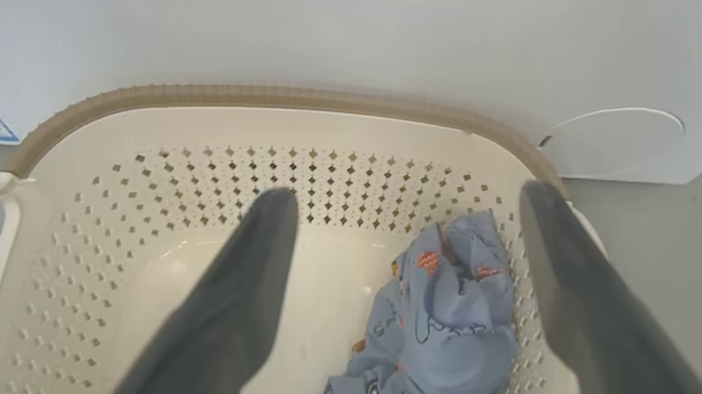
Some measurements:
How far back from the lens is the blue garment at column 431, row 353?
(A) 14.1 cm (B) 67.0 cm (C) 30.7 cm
(C)
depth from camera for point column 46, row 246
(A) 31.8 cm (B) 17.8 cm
(A)
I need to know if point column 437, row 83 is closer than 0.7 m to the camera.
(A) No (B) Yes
(B)
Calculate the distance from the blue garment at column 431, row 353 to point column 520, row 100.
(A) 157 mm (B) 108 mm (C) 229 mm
(A)
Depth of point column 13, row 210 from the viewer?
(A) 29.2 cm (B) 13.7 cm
(A)
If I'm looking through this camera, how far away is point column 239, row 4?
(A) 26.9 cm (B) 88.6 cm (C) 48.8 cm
(A)
